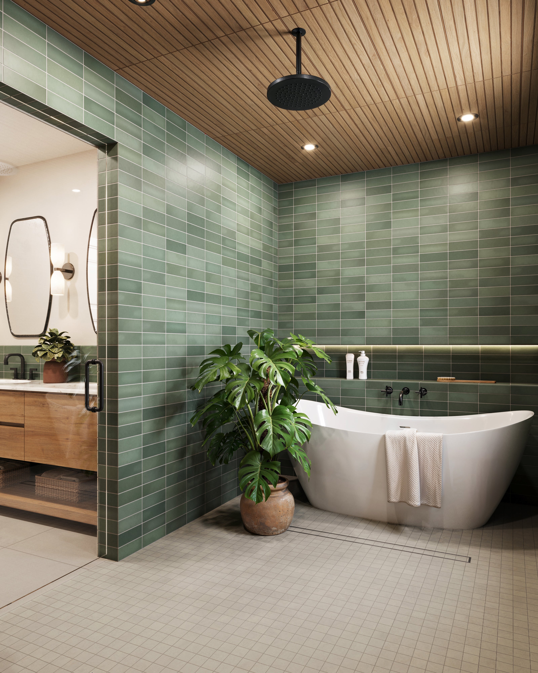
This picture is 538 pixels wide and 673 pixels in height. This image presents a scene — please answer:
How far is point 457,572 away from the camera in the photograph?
8.19 feet

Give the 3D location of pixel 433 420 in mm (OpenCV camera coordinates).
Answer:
(1259, 643, 3572)

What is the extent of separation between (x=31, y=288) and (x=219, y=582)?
1776 millimetres

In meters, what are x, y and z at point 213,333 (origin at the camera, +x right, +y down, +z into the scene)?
(-0.42, -0.02, 3.51)

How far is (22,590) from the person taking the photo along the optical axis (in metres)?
2.27

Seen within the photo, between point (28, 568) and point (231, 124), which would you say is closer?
point (28, 568)

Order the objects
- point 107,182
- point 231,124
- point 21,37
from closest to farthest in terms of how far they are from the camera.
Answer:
point 21,37
point 107,182
point 231,124

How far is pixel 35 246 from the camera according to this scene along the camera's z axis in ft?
7.86

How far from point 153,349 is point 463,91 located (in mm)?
2478

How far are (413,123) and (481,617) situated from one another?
3.03 metres

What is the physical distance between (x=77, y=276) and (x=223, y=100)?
4.76ft

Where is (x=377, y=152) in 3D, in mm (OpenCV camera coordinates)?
(891, -1514, 3840)

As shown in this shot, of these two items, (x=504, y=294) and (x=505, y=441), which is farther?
(x=504, y=294)

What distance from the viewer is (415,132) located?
136 inches

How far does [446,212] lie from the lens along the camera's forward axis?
399 cm

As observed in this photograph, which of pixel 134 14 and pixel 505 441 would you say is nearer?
pixel 134 14

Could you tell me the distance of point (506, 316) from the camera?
3.78m

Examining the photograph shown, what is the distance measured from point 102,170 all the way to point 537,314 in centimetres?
332

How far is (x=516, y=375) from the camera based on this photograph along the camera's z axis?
377 centimetres

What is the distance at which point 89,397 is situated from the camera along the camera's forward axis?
265cm

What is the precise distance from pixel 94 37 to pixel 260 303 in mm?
2416

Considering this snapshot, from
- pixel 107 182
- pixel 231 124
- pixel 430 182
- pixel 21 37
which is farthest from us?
pixel 430 182

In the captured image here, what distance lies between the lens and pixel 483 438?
288cm
